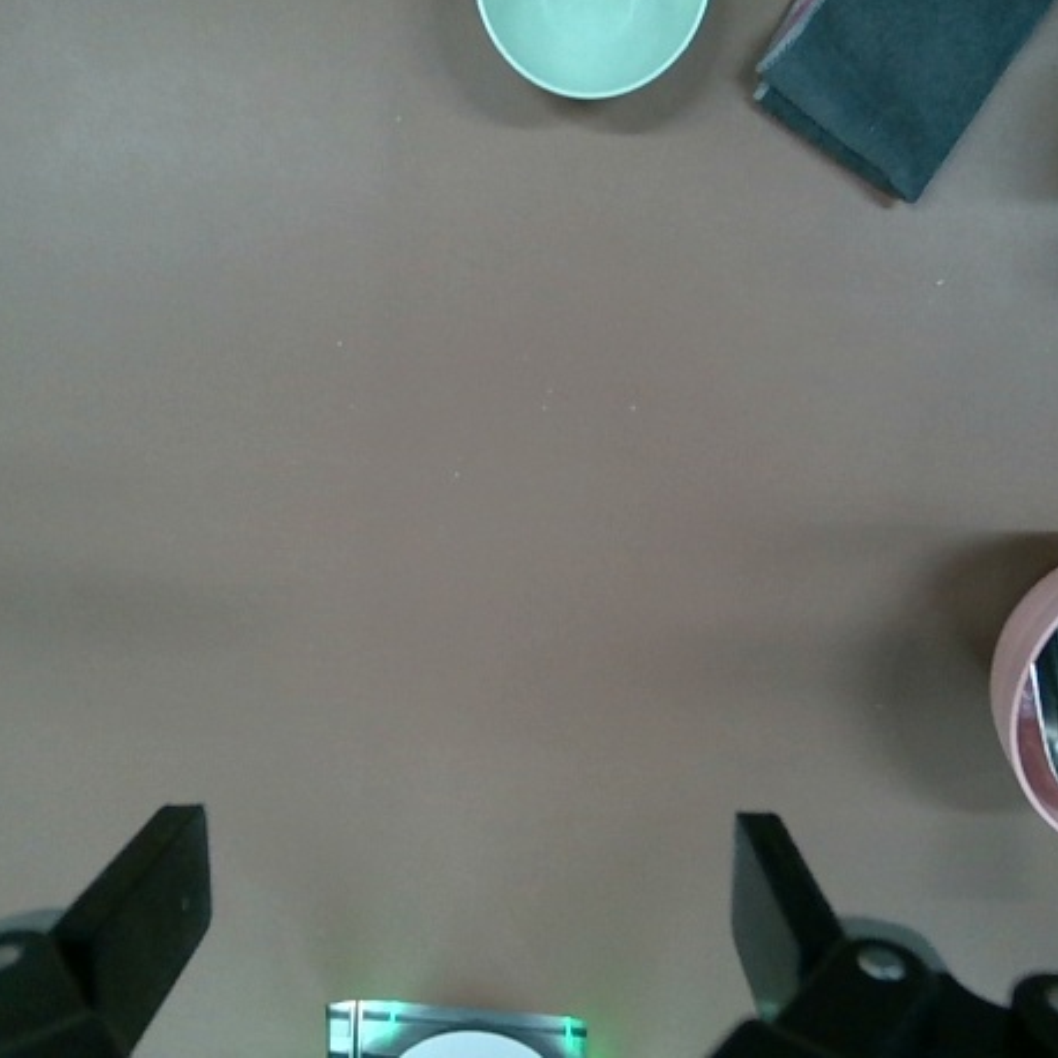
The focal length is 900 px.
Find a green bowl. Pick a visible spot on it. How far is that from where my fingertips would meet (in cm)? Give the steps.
Where the fingertips would meet: at (478, 832), depth ≈ 16.4 cm
Green bowl: at (590, 24), depth ≈ 49.2 cm
Forward = object depth - fingertip depth = 49.2 - 16.4 = 32.8 cm
Right of the fingertips ≈ 4.0 cm
Down from the fingertips ≈ -32.7 cm
Distance = √(forward² + right² + down²) = √(32.8² + 4.0² + (-32.7)²) = 46.5 cm
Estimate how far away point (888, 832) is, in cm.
62.4
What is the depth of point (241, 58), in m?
0.513
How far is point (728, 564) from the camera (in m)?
0.580
